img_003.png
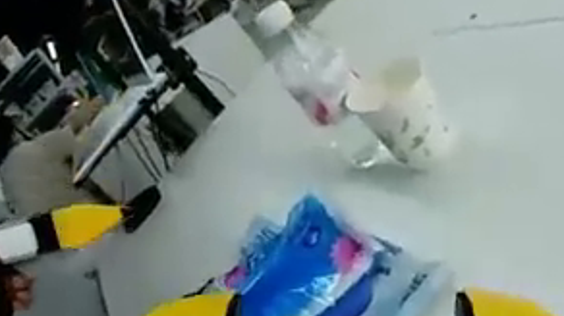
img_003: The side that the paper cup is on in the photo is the right.
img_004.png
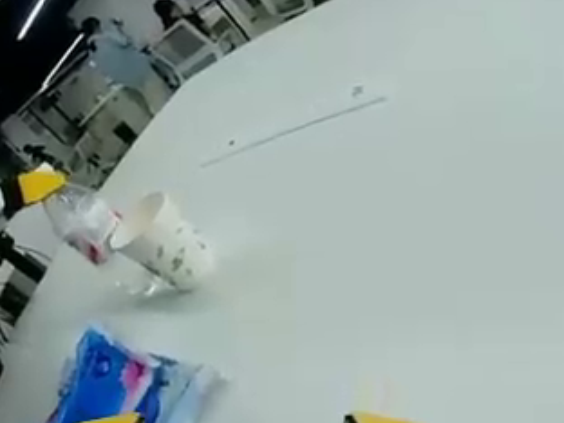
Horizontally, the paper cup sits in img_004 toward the left.
